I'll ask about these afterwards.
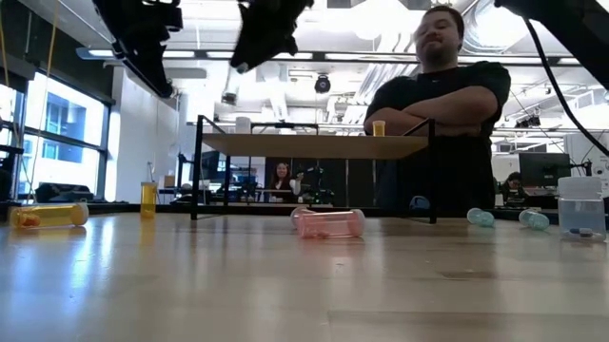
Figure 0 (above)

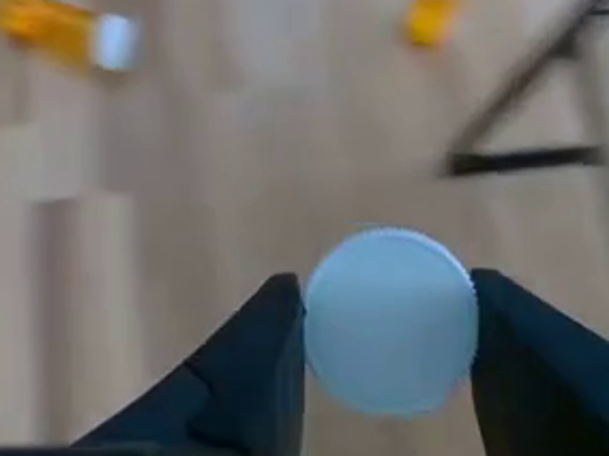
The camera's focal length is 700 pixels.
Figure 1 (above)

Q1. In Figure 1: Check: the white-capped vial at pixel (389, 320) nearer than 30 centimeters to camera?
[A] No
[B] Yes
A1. [B] Yes

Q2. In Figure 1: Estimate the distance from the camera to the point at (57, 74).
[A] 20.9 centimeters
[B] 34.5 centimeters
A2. [B] 34.5 centimeters

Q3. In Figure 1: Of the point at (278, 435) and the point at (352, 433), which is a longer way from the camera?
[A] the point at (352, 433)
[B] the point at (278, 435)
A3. [A] the point at (352, 433)

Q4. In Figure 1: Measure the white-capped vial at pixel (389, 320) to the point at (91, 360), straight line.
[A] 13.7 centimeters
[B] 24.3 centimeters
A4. [B] 24.3 centimeters

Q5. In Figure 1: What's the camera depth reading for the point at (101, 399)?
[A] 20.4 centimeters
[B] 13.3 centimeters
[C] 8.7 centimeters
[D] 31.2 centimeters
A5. [D] 31.2 centimeters

